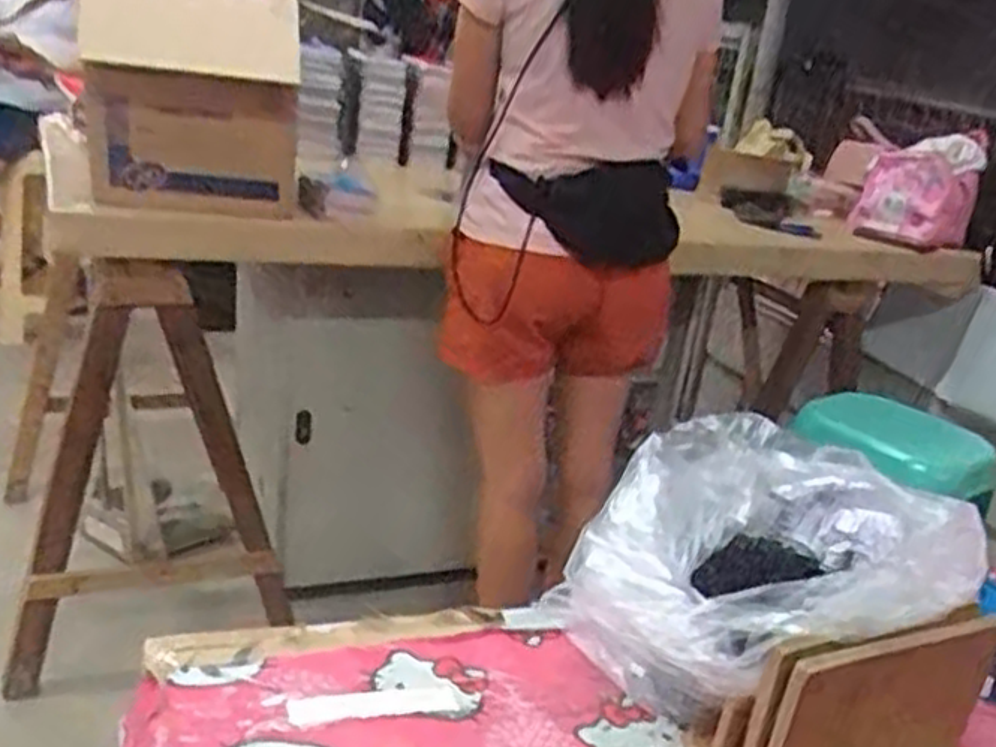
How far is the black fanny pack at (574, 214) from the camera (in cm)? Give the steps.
Opposite edges: (491, 177), (669, 178)
Physical size ≈ 26.4 cm
Size in the image = √((669 − 491)² + (178 − 177)²) = 178 px
Focal length ≈ 970 px
Distance from the camera = focal length × physical size / size in the image = 970 × 26.4 / 178 = 143.9 cm
